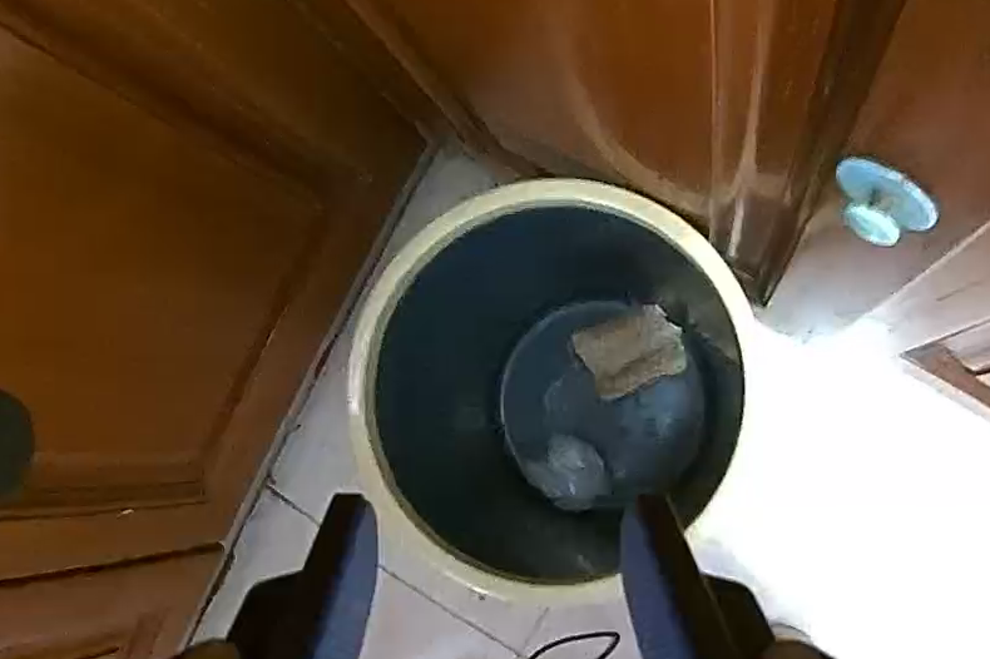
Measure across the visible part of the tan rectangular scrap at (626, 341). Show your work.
Real span ≈ 6.3 cm
Edge pixels: (616, 316), (647, 387)
Span in pixels = sqrt((647 - 616)^2 + (387 - 316)^2) = 77 px
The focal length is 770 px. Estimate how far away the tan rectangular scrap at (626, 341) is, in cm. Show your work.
Distance from the camera = focal length * real span / span in pixels = 770 * 6.3 / 77 = 63.0 cm
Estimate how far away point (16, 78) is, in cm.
28.2
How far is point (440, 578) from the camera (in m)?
0.65
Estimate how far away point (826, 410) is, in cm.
58.1
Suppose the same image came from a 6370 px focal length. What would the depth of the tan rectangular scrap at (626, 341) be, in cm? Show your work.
Distance from the camera = focal length * real span / span in pixels = 6370 * 6.3 / 77 = 521.2 cm
